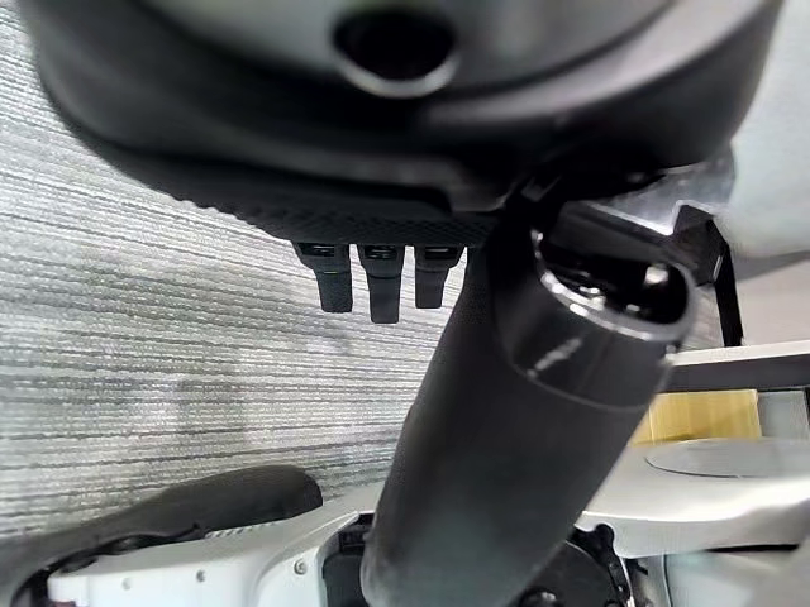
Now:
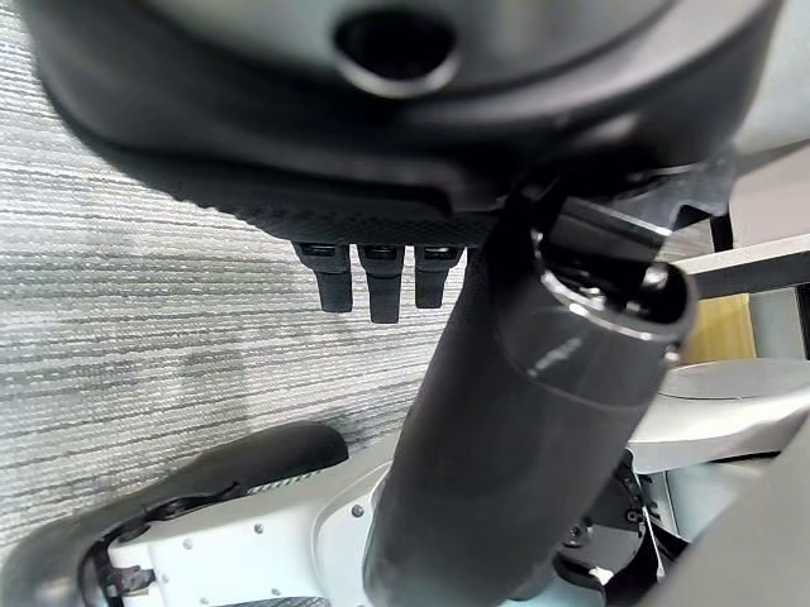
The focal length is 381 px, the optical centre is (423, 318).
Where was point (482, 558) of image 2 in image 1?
moved
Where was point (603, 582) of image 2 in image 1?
out of view
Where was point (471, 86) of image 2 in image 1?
on the gripper
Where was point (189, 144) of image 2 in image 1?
on the gripper
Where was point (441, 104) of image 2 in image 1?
on the gripper
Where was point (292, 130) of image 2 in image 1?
on the gripper
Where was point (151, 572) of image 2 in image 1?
out of view
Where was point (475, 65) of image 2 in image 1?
on the gripper
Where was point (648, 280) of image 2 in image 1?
on the gripper
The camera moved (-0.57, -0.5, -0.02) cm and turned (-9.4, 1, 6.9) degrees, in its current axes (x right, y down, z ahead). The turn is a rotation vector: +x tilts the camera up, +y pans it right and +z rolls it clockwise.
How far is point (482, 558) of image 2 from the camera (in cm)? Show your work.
Match in image 1: it moved, so can't triangulate
Depth ≈ 6.9 cm
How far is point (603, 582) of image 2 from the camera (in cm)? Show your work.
Match in image 1: out of view, so can't triangulate
Depth ≈ 15.9 cm
